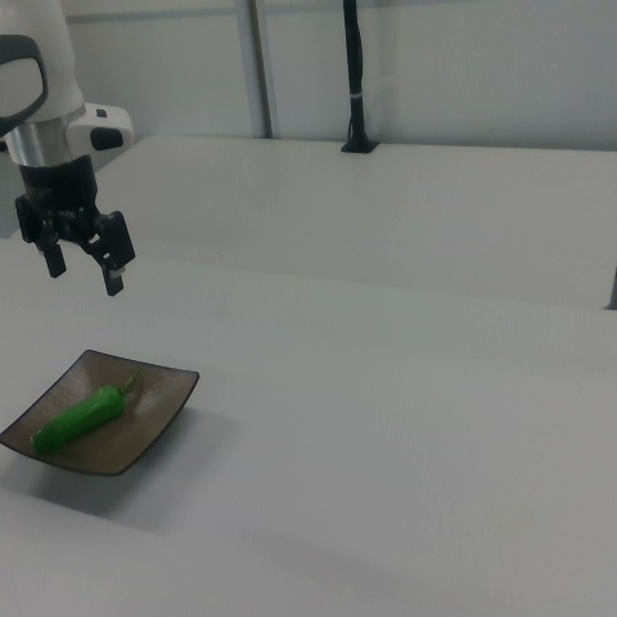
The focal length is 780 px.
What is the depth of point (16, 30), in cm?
70.6
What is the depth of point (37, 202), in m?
0.831
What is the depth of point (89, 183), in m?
0.839
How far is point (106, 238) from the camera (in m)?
0.842
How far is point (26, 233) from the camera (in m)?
0.918
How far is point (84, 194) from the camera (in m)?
0.836
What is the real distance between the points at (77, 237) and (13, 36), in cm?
23.0
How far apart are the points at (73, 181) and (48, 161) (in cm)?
3.8
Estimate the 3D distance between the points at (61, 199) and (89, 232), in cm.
5.1
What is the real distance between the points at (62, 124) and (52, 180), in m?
0.063
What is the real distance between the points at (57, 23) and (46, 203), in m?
0.184
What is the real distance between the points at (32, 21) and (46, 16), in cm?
1.7
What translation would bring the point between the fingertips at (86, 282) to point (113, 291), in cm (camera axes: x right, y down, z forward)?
3.8, 1.1, -3.2
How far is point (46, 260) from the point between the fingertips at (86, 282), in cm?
5.4
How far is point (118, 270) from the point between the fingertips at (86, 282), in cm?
6.3
